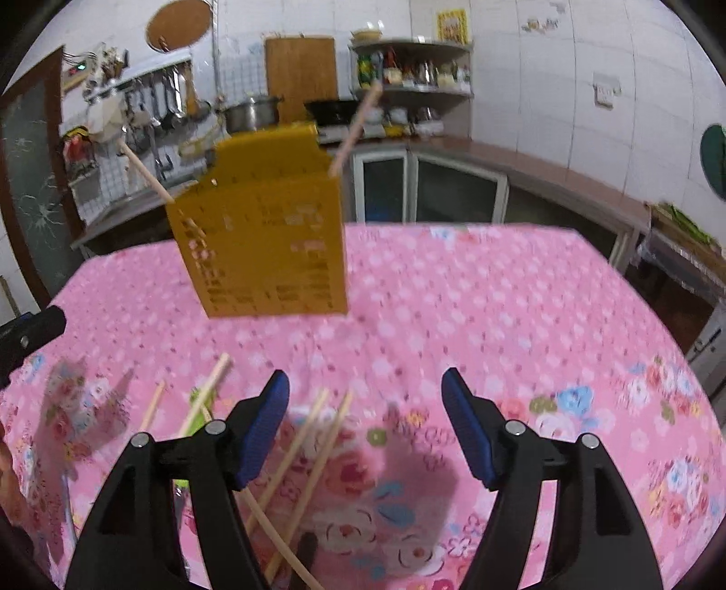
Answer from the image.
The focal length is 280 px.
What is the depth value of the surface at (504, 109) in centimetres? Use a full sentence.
The range from the camera to the surface at (504, 109) is 116.6 cm.
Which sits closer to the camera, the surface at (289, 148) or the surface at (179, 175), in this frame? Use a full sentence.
In the comparison between the surface at (289, 148) and the surface at (179, 175), the closer to the camera is the surface at (289, 148).
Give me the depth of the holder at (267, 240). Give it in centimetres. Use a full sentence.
The camera's distance to the holder at (267, 240) comes out to 21.4 cm.
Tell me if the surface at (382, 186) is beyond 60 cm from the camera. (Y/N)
Y
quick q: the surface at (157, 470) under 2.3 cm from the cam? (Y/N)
N
